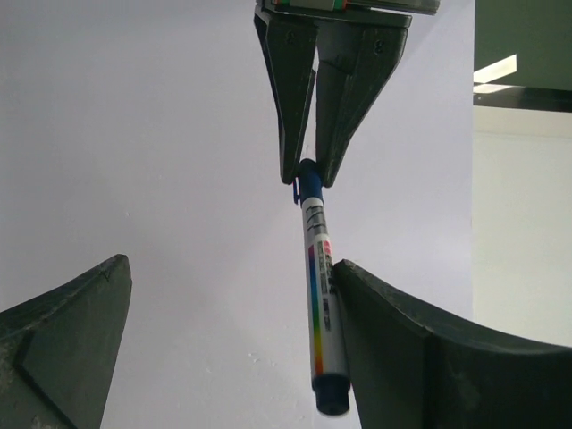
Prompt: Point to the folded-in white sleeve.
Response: Not found

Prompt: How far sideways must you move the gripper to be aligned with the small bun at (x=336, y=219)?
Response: No small bun in view

